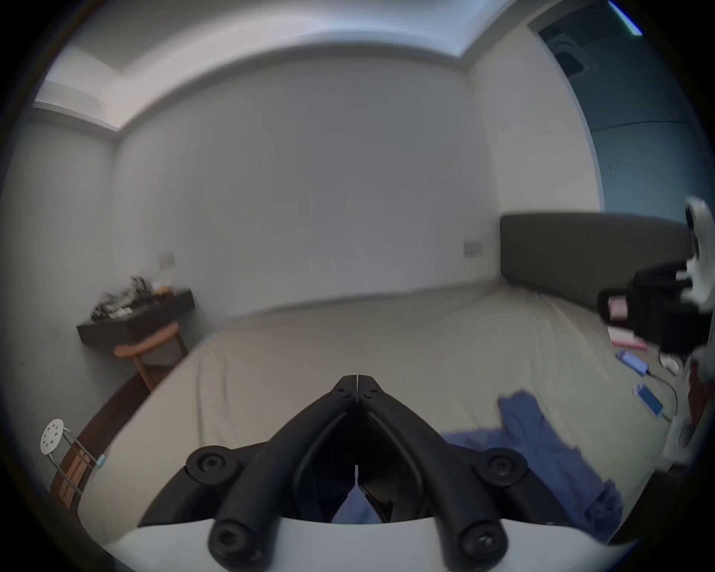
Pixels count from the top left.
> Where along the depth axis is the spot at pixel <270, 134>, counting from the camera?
104.8 centimeters
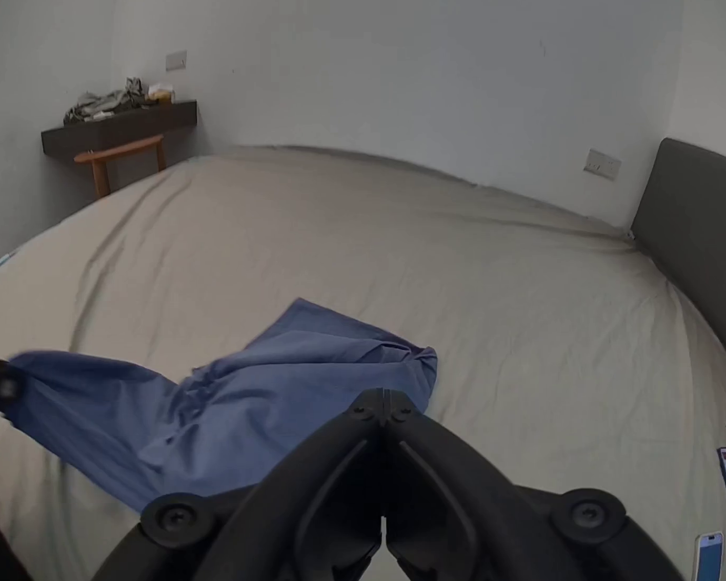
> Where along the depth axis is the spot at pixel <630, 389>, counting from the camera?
34.7 centimeters
